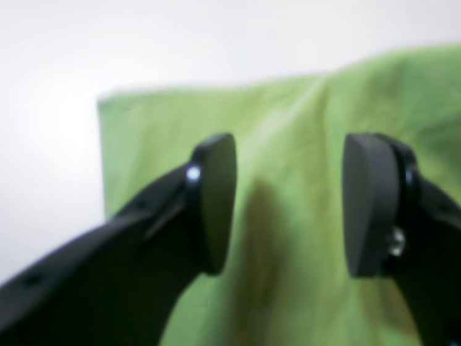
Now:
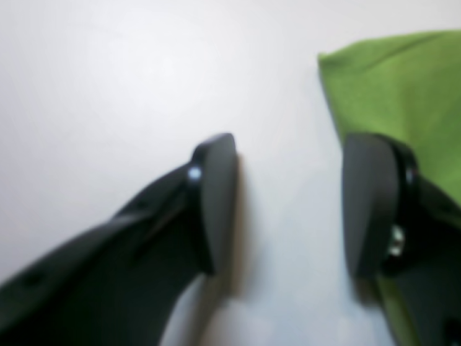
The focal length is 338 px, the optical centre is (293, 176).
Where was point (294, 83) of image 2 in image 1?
[81, 184]
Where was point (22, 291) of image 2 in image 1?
on the gripper
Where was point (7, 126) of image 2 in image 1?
out of view
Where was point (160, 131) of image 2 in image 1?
out of view
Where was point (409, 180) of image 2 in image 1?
on the gripper
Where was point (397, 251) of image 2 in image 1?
on the gripper
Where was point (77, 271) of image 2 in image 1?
on the gripper
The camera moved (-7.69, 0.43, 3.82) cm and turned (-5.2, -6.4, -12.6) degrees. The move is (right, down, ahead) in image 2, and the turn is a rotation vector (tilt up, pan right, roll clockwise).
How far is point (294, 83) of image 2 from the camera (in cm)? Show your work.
Same point in image 1: (81, 184)
Lens distortion: small
Corrected for the turn = (81, 184) rotated by (5.2, 6.4, 12.6) degrees = (135, 114)
Disparity in x = 135 - 294 = -159 px
Pixels from centre = 135 - 293 = -158 px
Depth = (focal length · move right - pixels from centre · move ahead) / disparity = (338 · (-7.69) - (-158) · 3.82) / (-159) = (-2599.22 - (-603.56)) / (-159) = -1995.66 / (-159) = 12.6 cm
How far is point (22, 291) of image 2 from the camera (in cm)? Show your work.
Same point in image 1: it moves with the camera, so can't triangulate
Depth by eye ≈ 5.2 cm
